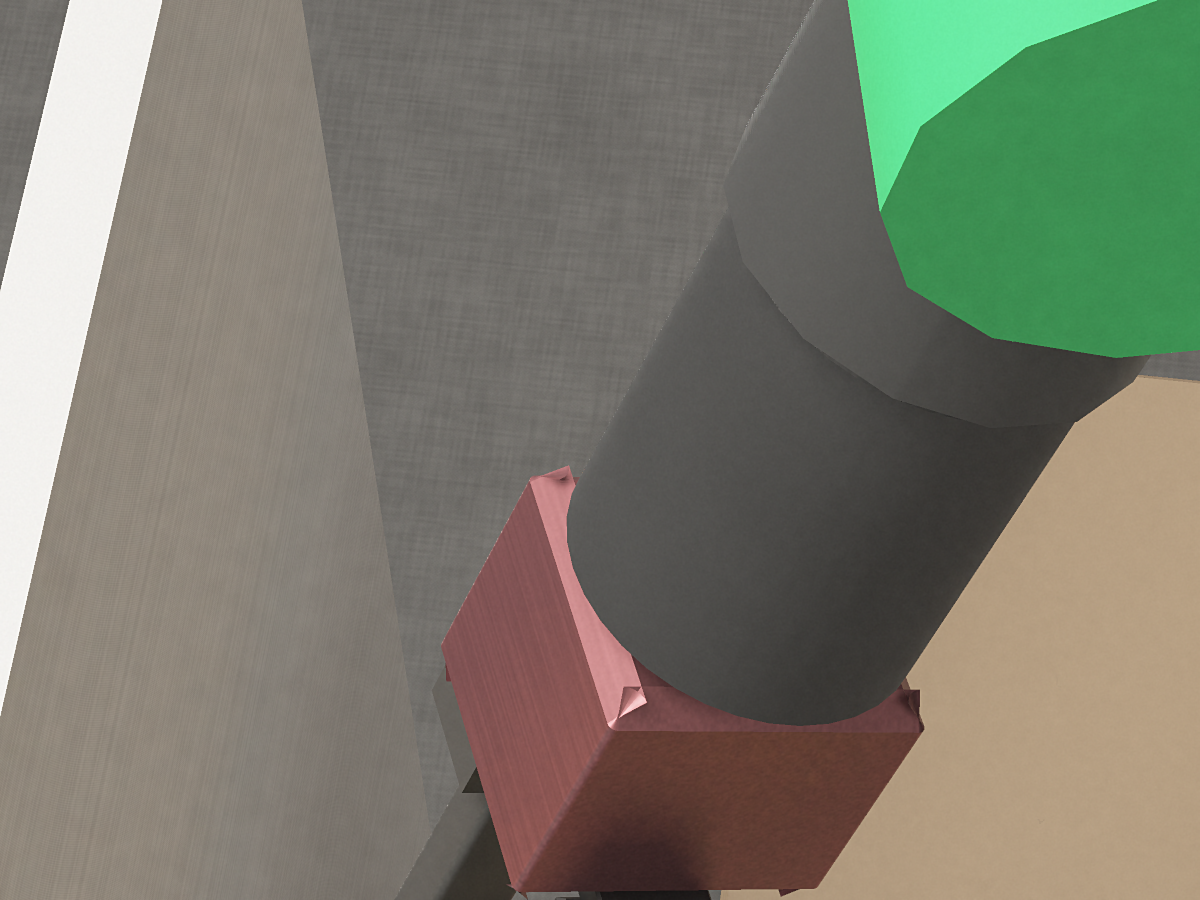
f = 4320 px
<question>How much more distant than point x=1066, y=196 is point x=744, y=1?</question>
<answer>1.66 metres</answer>
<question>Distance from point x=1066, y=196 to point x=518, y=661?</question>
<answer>0.16 metres</answer>
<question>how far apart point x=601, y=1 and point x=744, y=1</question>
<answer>0.07 metres</answer>
